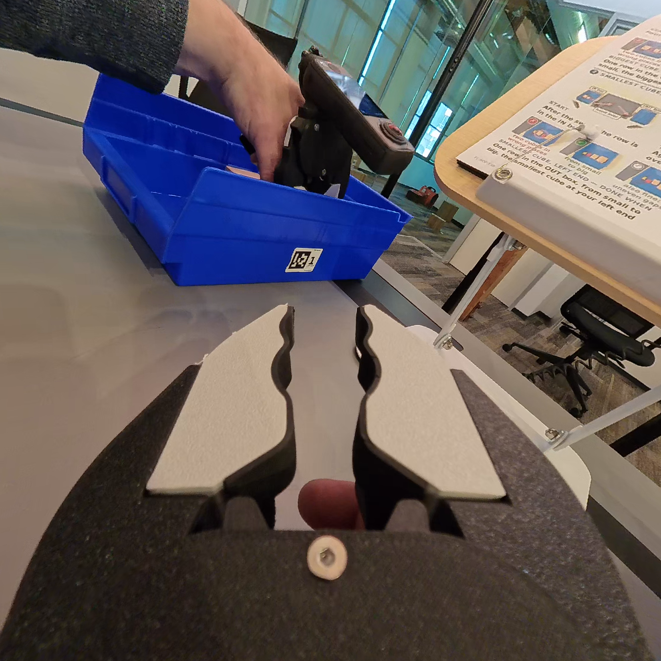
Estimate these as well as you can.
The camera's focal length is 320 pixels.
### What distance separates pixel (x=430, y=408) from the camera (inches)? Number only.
3.2

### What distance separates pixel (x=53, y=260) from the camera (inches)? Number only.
9.1

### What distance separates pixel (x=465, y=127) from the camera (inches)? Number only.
11.3

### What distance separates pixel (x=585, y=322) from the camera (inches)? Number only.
82.7

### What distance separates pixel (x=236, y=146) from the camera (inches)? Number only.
16.4

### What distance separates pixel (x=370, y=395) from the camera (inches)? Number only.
3.3

